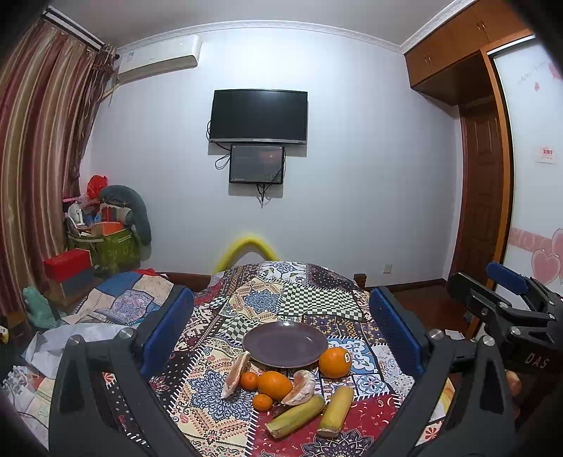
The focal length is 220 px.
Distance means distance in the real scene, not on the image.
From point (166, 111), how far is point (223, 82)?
53.4 cm

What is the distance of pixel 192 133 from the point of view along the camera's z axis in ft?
4.91

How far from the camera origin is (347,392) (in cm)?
27.6

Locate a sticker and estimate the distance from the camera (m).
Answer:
(346, 356), 0.348 m

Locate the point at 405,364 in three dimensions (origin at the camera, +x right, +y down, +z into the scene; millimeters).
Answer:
(53, 59, 68)

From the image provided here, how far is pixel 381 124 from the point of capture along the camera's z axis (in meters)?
1.58

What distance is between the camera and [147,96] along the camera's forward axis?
1391 millimetres

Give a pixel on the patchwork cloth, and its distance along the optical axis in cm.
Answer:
(299, 292), 75.0 cm

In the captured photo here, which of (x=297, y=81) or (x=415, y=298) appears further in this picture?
(x=415, y=298)

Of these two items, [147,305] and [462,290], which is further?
[147,305]

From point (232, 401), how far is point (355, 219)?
5.376ft

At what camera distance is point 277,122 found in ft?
4.82

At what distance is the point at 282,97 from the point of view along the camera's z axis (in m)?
1.44

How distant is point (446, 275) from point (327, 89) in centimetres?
227.4

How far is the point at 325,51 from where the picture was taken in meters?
1.42

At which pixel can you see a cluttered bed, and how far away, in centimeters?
[116,299], 73.9 centimeters

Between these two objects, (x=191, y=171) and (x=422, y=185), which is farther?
(x=422, y=185)

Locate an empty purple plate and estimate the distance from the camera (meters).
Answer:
(285,343), 0.463 meters

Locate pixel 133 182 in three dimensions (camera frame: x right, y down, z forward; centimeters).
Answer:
(-127.0, -37.5, 151.0)

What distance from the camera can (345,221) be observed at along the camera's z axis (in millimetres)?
1714

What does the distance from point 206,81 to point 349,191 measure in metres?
1.51
